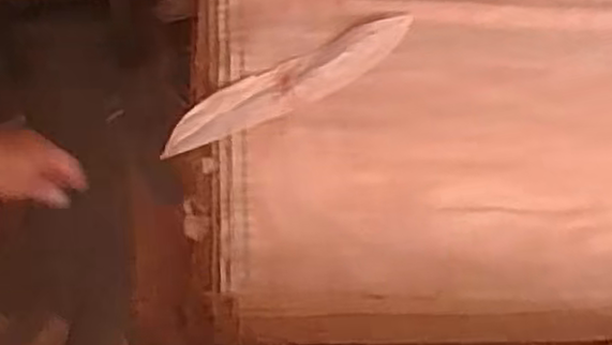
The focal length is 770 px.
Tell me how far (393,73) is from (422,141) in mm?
117

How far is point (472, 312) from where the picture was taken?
110.5cm

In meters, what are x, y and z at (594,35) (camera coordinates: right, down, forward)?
(0.450, -0.217, 1.268)

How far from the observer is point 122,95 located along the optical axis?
70.39 inches

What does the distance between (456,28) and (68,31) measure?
3.457ft

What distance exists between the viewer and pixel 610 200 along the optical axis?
1169 millimetres

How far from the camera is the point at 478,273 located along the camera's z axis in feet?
3.670

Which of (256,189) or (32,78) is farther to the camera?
(32,78)

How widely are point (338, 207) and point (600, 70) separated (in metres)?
0.473

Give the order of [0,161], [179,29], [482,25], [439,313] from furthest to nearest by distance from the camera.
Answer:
[179,29]
[482,25]
[439,313]
[0,161]

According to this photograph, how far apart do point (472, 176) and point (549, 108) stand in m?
0.167

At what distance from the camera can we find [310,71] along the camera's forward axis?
1188mm

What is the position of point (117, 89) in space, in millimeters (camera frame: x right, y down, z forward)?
(-449, -198, 1798)

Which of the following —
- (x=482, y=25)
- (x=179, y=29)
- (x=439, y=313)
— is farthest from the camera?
(x=179, y=29)

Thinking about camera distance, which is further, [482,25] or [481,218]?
[482,25]

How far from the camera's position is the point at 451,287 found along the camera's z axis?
111.1 centimetres

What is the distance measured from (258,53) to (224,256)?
326 millimetres

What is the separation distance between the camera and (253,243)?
42.65 inches

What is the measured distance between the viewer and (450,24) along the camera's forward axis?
1.249 metres

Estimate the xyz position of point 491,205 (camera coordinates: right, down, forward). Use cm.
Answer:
(26.2, 4.5, 114.7)

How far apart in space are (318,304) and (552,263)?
0.331m

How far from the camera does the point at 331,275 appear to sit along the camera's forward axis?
1093mm

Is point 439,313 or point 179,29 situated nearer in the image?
point 439,313
